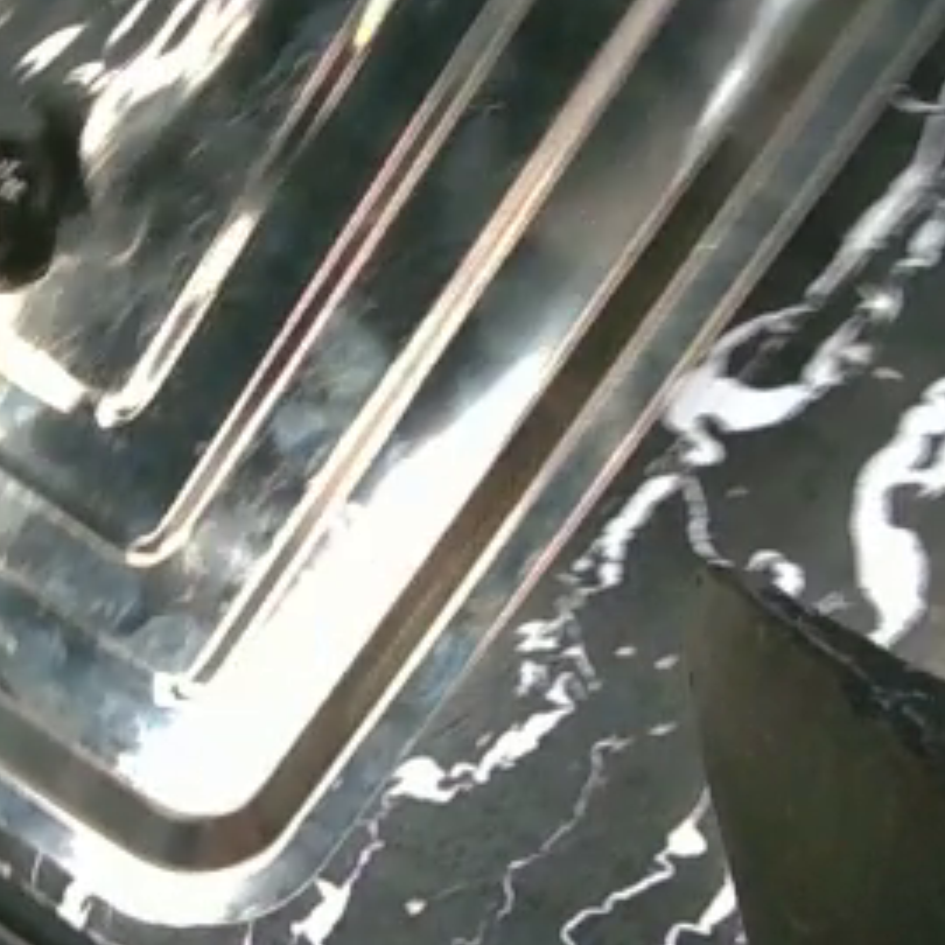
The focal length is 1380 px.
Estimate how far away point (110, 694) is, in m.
0.298
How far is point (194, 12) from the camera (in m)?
0.267
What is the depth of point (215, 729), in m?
0.295
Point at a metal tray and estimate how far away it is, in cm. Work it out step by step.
Pixel: (239, 477)
Endpoints: (115, 119), (613, 463)
Span in pixels = sqrt((613 - 115)**2 + (463 - 119)**2) = 605 px
Physical span ~ 12.0 cm
Depth = focal length * physical span / span in pixels = 1380 * 12.0 / 605 = 27.4 cm
